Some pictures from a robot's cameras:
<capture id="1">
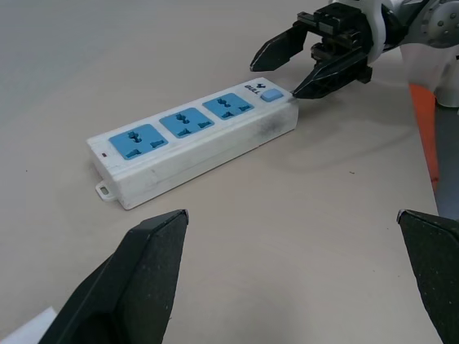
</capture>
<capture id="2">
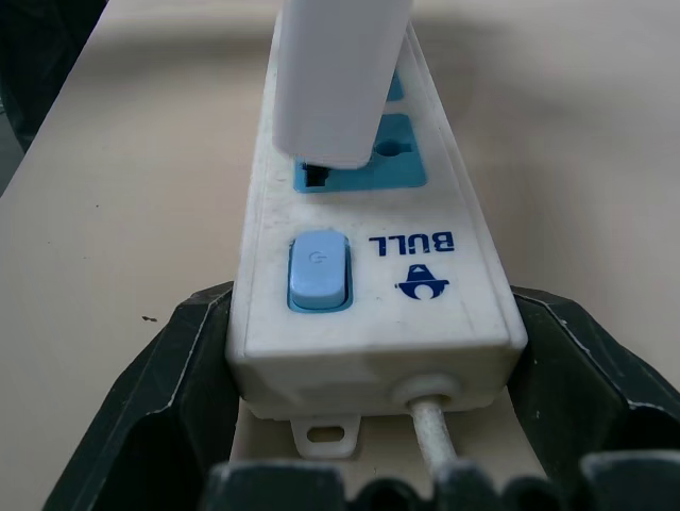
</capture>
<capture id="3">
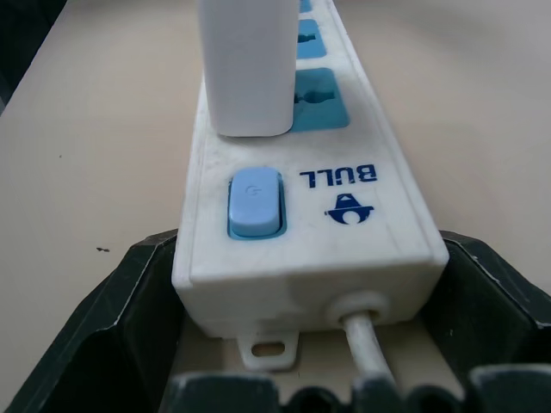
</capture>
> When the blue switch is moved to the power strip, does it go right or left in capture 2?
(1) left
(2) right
2
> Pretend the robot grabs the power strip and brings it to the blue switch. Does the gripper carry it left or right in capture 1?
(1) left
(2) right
2
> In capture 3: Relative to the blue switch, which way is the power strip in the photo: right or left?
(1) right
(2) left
1
